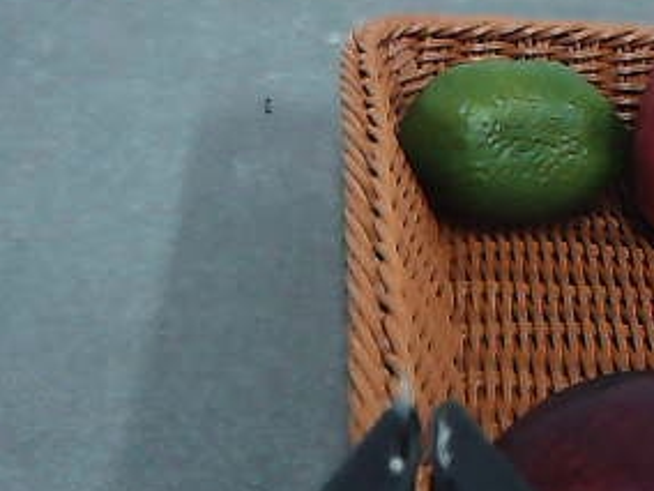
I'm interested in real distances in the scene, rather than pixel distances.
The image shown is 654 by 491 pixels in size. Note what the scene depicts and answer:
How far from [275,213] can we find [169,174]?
51mm

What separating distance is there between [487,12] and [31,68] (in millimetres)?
250

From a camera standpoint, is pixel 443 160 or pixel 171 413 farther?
pixel 443 160

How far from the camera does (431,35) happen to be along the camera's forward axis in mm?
399

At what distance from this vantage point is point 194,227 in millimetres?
392

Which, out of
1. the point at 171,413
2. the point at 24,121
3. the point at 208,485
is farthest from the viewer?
the point at 24,121

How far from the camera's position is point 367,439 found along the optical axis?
4.65 inches

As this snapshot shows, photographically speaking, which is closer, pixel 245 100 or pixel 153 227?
pixel 153 227

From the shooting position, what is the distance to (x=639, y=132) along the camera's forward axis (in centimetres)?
35.6

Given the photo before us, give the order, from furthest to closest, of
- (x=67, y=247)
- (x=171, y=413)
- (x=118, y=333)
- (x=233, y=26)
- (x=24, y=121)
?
(x=233, y=26), (x=24, y=121), (x=67, y=247), (x=118, y=333), (x=171, y=413)

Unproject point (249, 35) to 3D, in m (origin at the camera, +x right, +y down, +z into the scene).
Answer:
(-0.040, -0.109, 0.543)

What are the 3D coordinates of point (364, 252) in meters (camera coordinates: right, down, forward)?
(0.010, 0.002, 0.269)

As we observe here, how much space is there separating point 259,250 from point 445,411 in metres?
0.26

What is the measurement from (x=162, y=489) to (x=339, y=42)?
1.017 feet

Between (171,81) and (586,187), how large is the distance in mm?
219

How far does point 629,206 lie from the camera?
1.250 ft

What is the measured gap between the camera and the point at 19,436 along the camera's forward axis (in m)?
0.30

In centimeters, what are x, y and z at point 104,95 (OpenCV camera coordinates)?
(-9.9, -6.7, 47.9)

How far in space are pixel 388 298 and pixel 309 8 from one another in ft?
1.18

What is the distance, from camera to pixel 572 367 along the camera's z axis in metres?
0.31

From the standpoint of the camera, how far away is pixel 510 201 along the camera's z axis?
1.154 ft

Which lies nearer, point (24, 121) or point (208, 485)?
point (208, 485)

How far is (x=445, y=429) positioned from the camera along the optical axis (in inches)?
4.65
